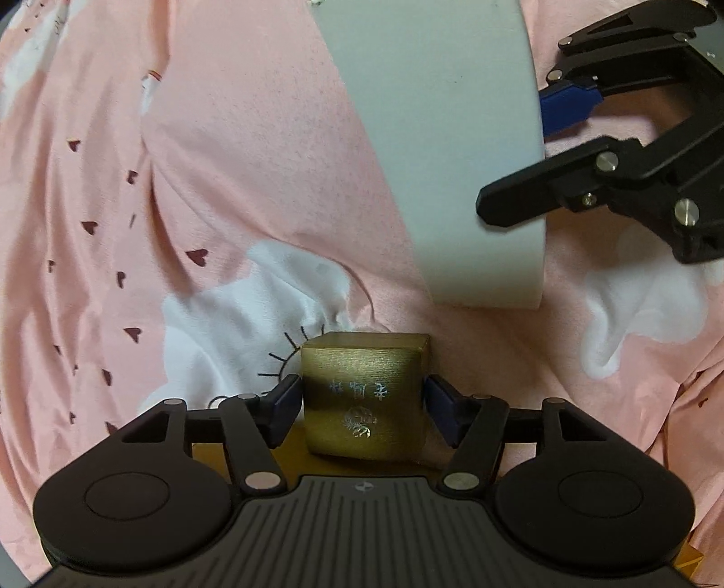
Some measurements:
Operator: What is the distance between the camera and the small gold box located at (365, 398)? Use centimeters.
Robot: That's 12.9cm.
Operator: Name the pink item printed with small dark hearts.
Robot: A piece of fabric
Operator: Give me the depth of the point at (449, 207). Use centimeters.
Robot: Close to 10.7cm.
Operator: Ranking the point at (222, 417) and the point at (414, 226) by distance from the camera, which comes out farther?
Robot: The point at (414, 226) is the farther one.
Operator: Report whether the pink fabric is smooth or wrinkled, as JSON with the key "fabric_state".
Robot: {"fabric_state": "wrinkled"}
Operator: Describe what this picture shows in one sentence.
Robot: A black gripper has its fingers on either side of a small gold box above pink patterned fabric, while another black gripper is next to a long pale box.
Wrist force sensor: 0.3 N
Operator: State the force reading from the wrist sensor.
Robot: 0.3 N
